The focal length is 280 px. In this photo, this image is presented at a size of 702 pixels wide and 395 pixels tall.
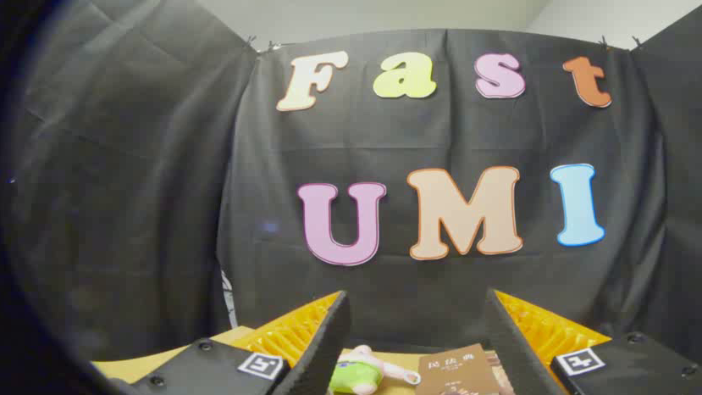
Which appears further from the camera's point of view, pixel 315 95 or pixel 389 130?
pixel 315 95

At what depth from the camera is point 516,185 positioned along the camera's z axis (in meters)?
0.829

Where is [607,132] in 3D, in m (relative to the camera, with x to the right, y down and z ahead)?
(1.009, -0.304, 0.733)

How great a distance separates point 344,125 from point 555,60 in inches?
42.43

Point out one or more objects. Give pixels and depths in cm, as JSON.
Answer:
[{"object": "brown book", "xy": [456, 381], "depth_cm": 45.7}]

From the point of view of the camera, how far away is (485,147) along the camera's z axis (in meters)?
0.897

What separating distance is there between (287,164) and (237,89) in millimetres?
595

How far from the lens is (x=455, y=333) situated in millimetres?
790

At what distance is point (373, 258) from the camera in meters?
0.936

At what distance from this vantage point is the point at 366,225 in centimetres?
96.9

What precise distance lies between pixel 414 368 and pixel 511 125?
3.312 feet

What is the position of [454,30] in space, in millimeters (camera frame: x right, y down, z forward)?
(457, -973, 1087)

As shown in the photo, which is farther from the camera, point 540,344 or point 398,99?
point 398,99

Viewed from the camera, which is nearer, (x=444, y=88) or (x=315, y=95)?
(x=444, y=88)

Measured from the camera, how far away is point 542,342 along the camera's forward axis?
7.5cm

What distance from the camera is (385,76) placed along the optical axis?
111.8 cm

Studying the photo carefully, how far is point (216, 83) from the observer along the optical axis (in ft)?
3.679

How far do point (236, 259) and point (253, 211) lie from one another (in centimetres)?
24.4
